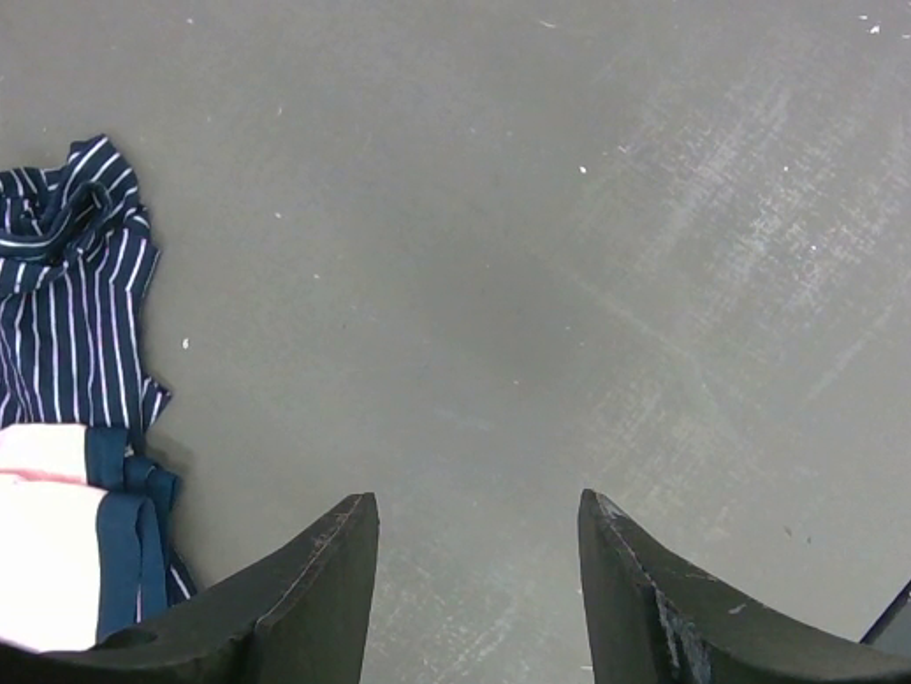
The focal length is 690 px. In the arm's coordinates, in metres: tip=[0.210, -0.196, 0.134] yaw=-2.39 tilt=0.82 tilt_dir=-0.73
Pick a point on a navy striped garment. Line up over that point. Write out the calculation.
Navy striped garment: pixel (48, 282)
Spot straight below the gripper: (508, 454)
Gap right in the image ~ -0.164 m
Gap up in the image ~ 0.065 m
Image right, in the arm's axes = (cos(yaw), sin(yaw)) = (cos(-2.39), sin(-2.39)) = (-0.731, -0.683)
Image up, in the arm's axes = (-sin(yaw), cos(yaw)) = (0.683, -0.731)
Move = gap right * image right + gap up * image up = -0.164 * (-0.731, -0.683) + 0.065 * (0.683, -0.731) = (0.164, 0.064) m
New position = tip + move = (0.210, -0.196) + (0.164, 0.064) = (0.374, -0.132) m
Length of the move = sqrt(0.164**2 + 0.064**2) = 0.176 m
Lined up already (within 0.02 m)? 0.176 >= 0.02, so no
